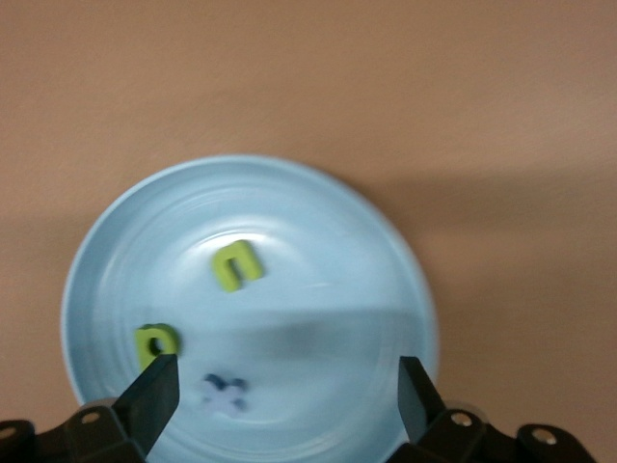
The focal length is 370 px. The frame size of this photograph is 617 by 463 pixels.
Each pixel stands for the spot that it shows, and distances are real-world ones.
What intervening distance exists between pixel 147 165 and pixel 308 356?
14.4 centimetres

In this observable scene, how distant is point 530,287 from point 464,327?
4.2cm

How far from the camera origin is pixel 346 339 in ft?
0.695

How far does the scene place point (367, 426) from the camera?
0.208m

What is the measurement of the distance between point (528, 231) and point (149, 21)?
0.236m

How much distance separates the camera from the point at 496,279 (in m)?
0.207

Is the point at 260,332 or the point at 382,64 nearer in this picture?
the point at 382,64

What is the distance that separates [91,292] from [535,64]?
0.878 feet

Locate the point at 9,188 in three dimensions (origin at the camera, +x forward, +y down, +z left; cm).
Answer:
(22.3, -2.8, 18.2)

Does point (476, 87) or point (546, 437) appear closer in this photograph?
point (546, 437)

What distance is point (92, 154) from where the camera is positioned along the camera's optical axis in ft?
0.708

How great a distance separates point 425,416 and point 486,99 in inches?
6.31

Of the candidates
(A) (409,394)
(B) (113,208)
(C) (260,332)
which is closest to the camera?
(A) (409,394)

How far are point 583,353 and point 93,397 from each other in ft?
0.917

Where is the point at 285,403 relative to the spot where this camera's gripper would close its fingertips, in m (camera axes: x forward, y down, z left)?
(0.056, 0.037, 0.005)

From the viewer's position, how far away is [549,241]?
0.662 feet

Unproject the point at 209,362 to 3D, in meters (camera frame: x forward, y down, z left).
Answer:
(0.222, 0.075, 0.061)

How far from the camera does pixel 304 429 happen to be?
220mm

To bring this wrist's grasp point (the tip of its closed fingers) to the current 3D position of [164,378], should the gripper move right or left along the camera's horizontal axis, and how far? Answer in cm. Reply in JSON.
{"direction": "left", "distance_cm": 4.4}

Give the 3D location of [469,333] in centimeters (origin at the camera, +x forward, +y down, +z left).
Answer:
(21.2, 5.6, -9.0)

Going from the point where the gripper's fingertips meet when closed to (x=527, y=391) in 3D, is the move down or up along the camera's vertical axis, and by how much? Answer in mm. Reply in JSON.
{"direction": "down", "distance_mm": 28}

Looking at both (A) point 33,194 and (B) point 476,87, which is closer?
(B) point 476,87

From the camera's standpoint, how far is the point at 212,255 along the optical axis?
212 mm

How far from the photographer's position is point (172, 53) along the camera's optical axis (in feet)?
0.670

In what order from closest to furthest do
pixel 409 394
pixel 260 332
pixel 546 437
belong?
pixel 546 437
pixel 409 394
pixel 260 332

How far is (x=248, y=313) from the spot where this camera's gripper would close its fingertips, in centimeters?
6.0

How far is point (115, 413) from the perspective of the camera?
0.112 meters
